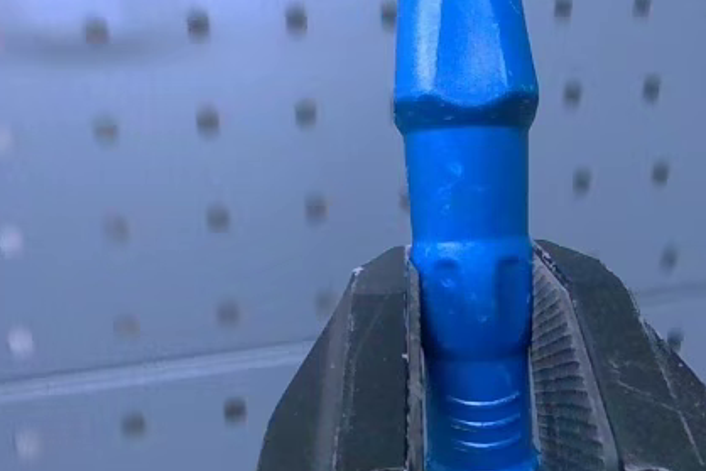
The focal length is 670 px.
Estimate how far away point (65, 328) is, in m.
0.175
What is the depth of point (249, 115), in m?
0.183
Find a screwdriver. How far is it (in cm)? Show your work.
Location: (465, 70)
Endpoints: (412, 211), (528, 208)
Size in the image = sqrt((528 - 412)^2 + (211 - 208)^2) = 116 px
True size: about 1.7 cm
Depth = focal length * true size / size in the image = 670 * 1.7 / 116 = 9.8 cm
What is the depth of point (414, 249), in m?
0.096
